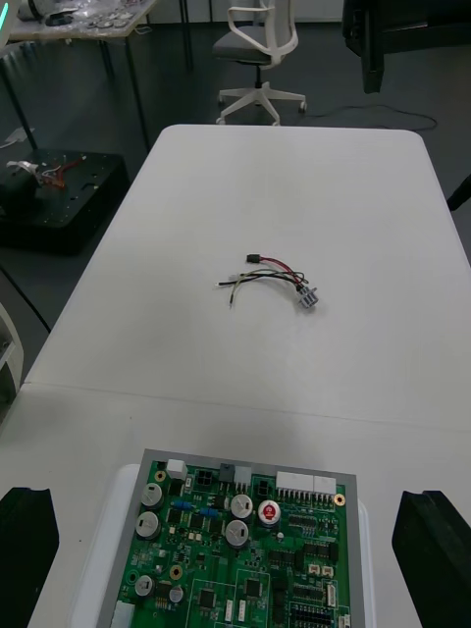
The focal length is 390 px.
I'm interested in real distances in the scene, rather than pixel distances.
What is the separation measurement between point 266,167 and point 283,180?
0.07 meters

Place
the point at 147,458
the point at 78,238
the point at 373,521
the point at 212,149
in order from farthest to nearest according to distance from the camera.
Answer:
the point at 78,238 > the point at 212,149 > the point at 373,521 > the point at 147,458

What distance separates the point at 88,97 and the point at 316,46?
7.512 ft

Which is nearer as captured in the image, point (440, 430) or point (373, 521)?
point (373, 521)

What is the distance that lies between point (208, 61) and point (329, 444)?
395.6 cm

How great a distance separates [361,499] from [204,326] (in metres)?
0.34

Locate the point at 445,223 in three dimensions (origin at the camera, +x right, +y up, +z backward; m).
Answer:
(0.447, 0.191, -0.793)

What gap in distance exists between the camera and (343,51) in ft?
11.99

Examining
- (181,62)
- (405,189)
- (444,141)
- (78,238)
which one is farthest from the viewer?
(181,62)

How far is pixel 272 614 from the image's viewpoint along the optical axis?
278mm

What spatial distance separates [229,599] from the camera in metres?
0.29

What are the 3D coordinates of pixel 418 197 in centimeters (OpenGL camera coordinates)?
(42.0, 26.2, -85.4)

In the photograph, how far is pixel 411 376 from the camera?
1.857ft

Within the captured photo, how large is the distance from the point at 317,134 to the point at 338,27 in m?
4.11

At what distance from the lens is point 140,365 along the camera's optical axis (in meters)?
0.60

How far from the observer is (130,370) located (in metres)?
0.60

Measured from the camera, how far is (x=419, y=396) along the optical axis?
1.786ft

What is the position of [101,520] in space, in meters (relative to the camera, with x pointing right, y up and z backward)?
(-0.130, -0.208, -0.386)

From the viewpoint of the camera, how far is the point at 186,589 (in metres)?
0.29

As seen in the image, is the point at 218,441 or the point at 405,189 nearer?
the point at 218,441

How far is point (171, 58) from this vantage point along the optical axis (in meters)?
3.62

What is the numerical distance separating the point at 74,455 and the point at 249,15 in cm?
301.1

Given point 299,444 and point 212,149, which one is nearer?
point 299,444
